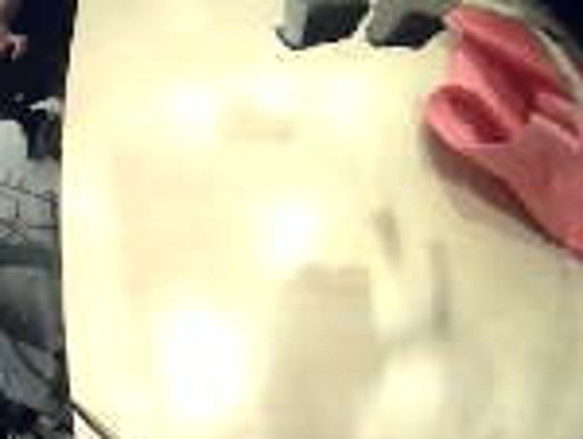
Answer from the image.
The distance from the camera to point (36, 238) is 42 inches.
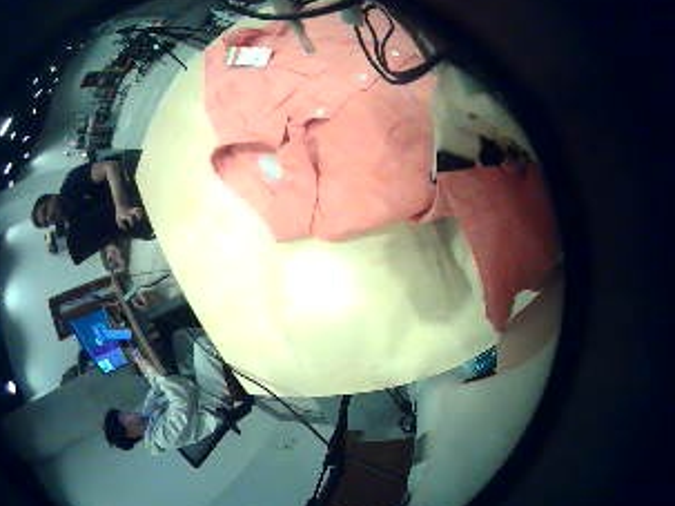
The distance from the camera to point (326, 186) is 6 inches.
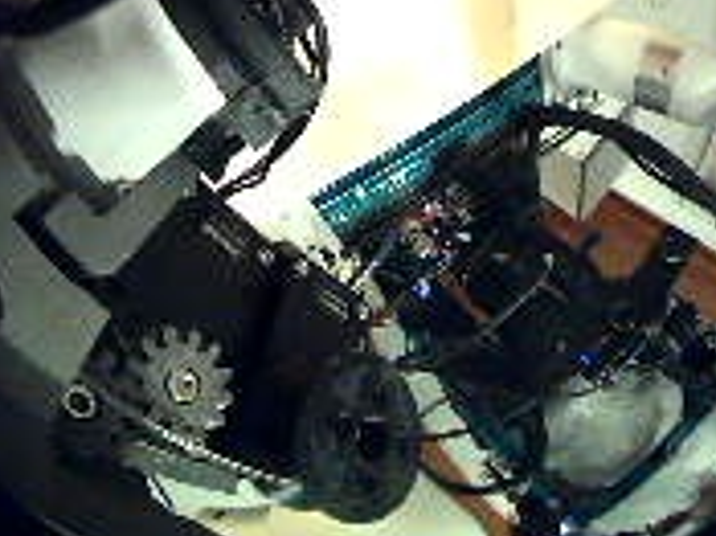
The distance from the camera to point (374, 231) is 15 inches.
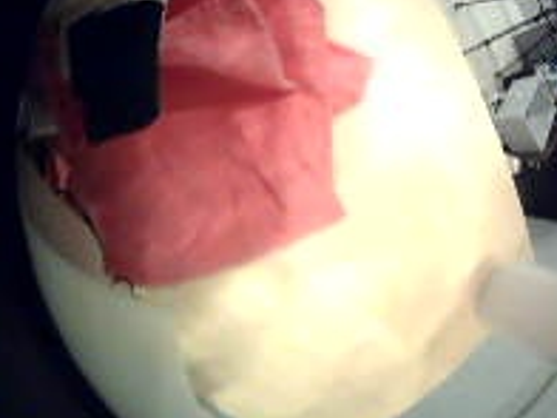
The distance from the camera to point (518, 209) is 10 inches.
